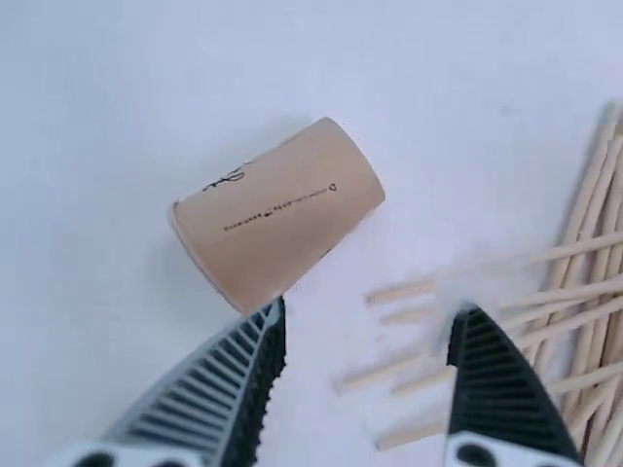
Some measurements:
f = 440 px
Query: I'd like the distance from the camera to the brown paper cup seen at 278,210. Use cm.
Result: Its depth is about 18.8 centimetres.
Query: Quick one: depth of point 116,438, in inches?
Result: Approximately 3.2 inches.
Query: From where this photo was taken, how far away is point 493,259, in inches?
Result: 8.9 inches from the camera.
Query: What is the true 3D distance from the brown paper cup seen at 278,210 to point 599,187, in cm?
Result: approx 15.6 centimetres
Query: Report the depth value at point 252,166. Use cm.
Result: Estimated at 19.8 centimetres.
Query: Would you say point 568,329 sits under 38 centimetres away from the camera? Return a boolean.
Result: True
